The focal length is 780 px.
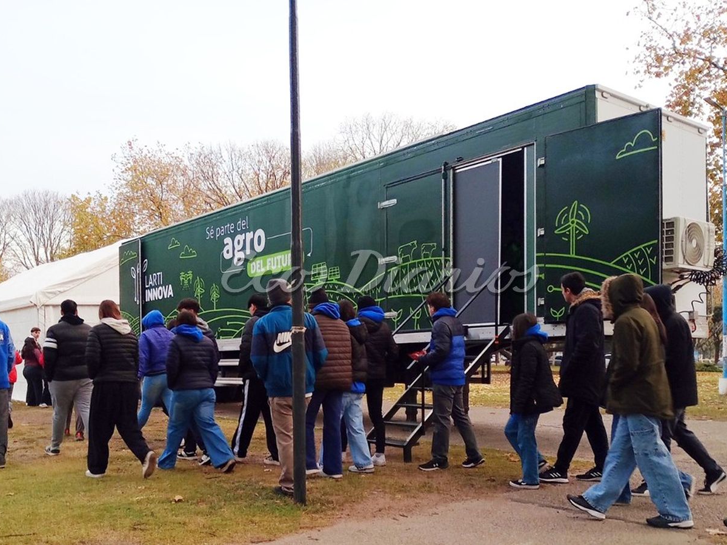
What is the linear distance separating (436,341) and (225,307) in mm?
6875

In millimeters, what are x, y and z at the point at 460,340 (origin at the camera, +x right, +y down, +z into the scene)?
(961, 667, 7668)

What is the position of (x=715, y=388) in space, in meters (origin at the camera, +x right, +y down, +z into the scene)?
(10.10, 3.33, 22.14)

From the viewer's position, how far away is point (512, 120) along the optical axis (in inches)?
336

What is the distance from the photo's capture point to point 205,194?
3981 cm

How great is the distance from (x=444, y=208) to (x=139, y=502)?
4.75 meters

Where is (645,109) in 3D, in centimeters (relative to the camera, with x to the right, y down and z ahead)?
(291, -168, 799)

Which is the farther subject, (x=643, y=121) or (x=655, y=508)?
(x=643, y=121)

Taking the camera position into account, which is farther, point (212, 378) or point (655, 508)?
point (212, 378)

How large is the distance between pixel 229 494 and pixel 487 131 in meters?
4.85

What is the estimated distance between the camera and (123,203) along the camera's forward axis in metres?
37.9

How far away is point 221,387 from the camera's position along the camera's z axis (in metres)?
15.3

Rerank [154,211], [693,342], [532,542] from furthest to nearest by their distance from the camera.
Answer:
1. [154,211]
2. [693,342]
3. [532,542]

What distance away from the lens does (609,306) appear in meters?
5.47

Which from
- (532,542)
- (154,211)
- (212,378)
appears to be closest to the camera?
(532,542)

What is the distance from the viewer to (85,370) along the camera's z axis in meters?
9.27

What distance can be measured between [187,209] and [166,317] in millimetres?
23154

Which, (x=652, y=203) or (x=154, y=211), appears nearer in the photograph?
(x=652, y=203)

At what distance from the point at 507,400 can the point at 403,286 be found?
8.87m

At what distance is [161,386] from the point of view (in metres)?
8.42

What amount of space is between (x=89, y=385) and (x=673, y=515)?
6.92 metres

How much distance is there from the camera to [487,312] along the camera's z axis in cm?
884

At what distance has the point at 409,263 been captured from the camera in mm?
9654
